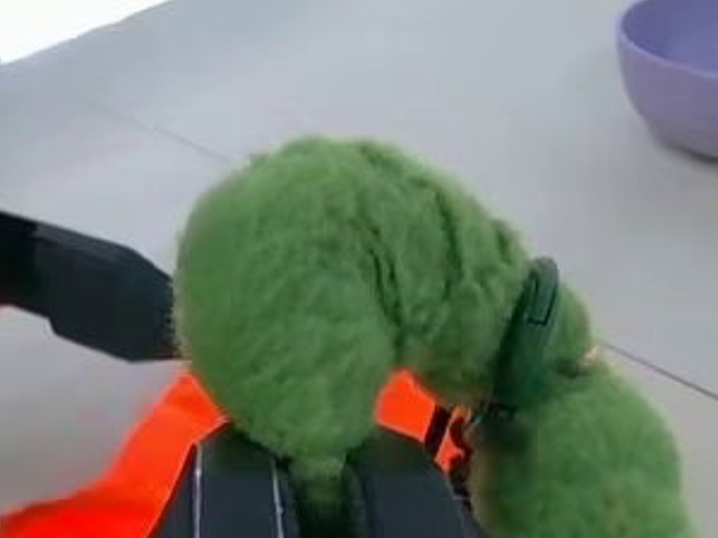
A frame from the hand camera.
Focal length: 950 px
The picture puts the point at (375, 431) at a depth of 93mm.
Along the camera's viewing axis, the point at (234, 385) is 87mm out.
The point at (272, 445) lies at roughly 86mm from the camera.
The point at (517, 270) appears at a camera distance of 102mm.
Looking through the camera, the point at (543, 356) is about 103mm away.
